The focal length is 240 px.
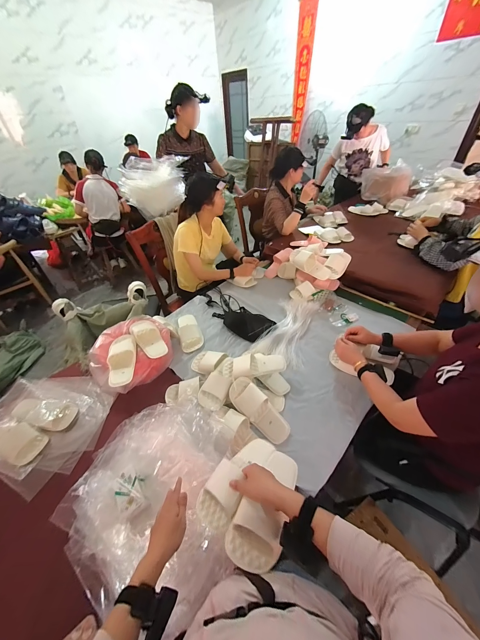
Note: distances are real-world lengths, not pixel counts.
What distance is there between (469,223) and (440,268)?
0.35 m

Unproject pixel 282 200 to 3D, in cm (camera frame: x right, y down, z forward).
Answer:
(26.5, -75.1, 150.9)

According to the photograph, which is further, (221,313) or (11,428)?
(221,313)

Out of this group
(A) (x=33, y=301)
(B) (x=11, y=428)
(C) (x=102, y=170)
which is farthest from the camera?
(A) (x=33, y=301)

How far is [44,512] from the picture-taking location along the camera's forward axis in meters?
0.65

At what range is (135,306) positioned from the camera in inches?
50.81

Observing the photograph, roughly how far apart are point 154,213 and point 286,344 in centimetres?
134.8

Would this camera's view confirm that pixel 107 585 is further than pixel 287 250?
No

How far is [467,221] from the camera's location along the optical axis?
4.063ft

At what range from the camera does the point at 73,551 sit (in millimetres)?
571

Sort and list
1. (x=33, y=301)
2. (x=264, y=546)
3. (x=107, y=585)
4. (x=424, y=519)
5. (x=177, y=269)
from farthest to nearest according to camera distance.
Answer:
(x=33, y=301), (x=177, y=269), (x=424, y=519), (x=107, y=585), (x=264, y=546)

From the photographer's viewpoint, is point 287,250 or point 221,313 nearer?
point 221,313

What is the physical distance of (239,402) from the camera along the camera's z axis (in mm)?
791

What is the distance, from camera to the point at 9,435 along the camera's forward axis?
761 millimetres

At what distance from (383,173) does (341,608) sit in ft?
7.18

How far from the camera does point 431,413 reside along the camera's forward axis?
64.5 centimetres

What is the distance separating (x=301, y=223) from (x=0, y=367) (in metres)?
2.22

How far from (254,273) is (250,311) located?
0.33 metres

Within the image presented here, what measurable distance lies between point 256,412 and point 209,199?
1.05 m

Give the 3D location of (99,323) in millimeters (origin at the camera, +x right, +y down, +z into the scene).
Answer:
(-771, 21, 1319)

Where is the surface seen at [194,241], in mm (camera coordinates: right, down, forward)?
(-253, -441, 1339)

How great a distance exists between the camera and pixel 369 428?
0.79 m

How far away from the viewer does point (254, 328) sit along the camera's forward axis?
1066mm
